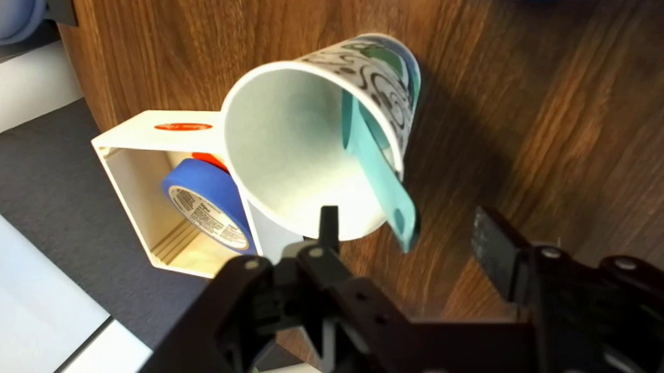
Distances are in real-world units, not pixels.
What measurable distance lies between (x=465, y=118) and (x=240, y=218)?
0.177m

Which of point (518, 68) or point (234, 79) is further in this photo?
point (234, 79)

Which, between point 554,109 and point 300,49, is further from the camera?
point 300,49

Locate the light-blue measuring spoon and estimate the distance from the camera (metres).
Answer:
[374,160], 0.178 metres

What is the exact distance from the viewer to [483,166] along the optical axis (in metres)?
0.273

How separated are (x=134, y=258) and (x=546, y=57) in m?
1.302

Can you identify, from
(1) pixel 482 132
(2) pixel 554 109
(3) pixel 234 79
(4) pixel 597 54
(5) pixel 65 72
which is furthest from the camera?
(5) pixel 65 72

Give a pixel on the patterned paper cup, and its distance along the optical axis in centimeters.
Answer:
(291, 136), 22.0 centimeters

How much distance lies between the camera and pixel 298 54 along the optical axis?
10.91 inches

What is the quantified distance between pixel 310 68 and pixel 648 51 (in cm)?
18.1

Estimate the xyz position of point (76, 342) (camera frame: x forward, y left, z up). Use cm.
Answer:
(130.6, 82.8, -50.6)

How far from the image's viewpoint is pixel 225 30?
0.946 feet

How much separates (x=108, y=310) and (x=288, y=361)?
0.636 metres

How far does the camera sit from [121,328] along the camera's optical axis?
55.20 inches

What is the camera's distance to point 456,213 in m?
0.301

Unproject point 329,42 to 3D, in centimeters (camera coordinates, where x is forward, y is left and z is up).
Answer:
(26.5, 0.2, 9.5)

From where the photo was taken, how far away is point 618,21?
205mm

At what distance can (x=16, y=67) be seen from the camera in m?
1.529

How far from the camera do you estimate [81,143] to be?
125.5 centimetres
